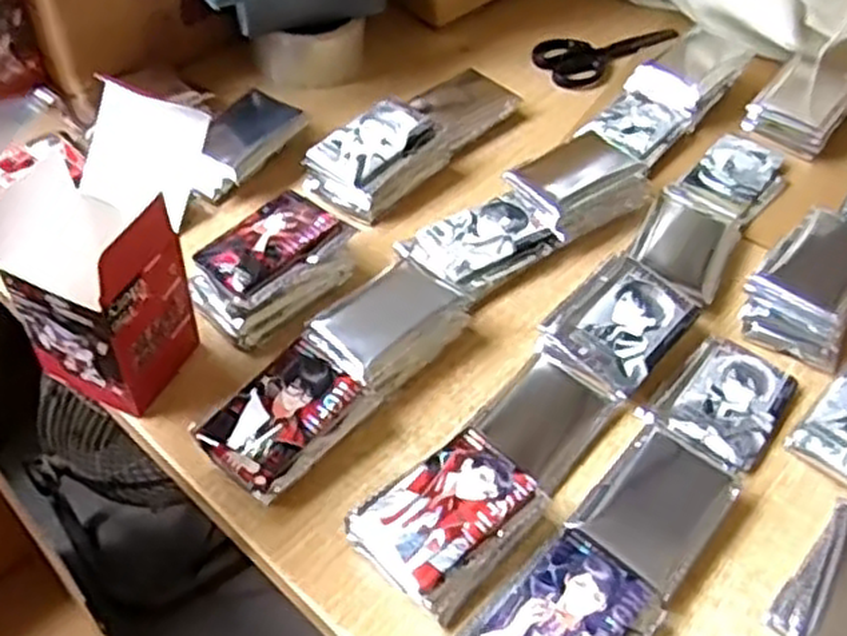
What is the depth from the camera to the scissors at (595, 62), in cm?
74.9
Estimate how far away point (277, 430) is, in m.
0.461
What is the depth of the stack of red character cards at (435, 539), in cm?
44.1
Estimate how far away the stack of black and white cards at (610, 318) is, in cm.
53.2
